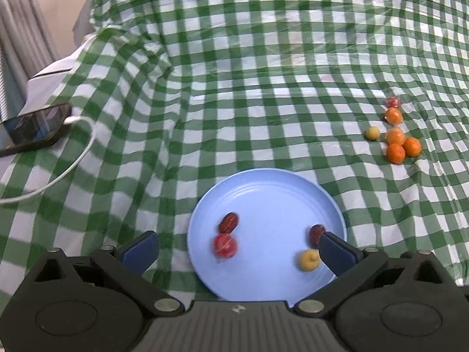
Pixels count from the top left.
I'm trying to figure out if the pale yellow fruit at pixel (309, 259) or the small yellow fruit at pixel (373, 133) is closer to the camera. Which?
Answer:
the pale yellow fruit
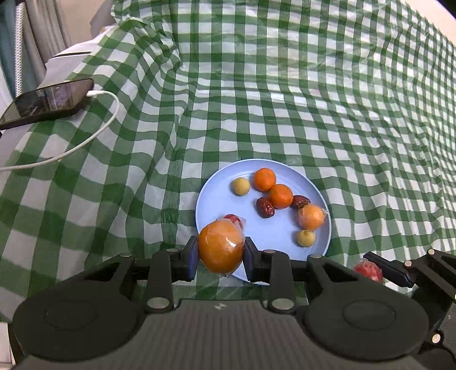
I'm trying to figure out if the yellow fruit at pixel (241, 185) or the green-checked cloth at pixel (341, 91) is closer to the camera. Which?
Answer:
the yellow fruit
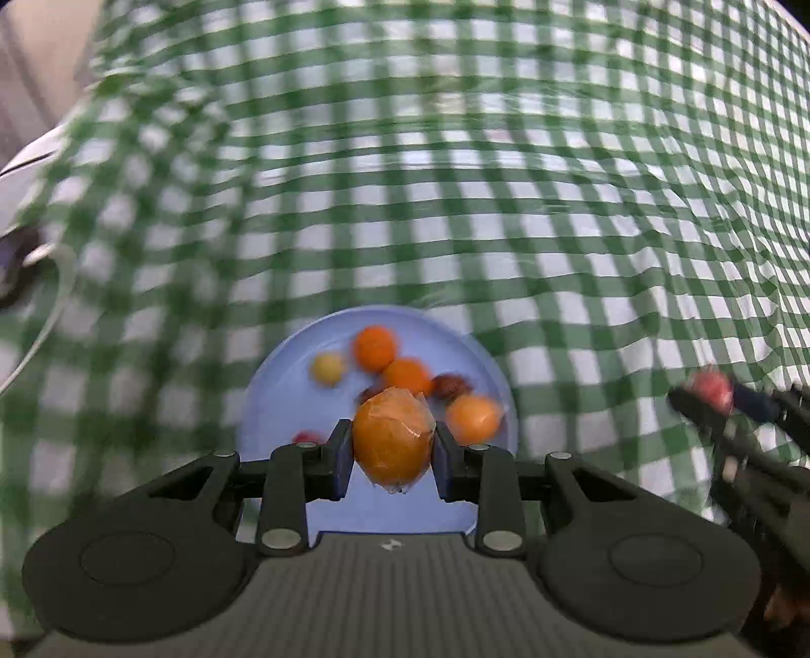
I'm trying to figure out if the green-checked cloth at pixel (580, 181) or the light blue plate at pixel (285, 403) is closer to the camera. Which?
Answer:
the light blue plate
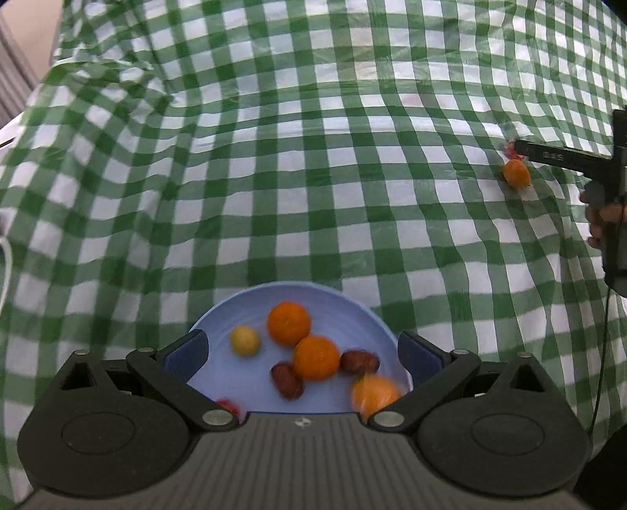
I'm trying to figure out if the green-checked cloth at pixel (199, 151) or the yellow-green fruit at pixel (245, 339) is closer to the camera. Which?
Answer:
the yellow-green fruit
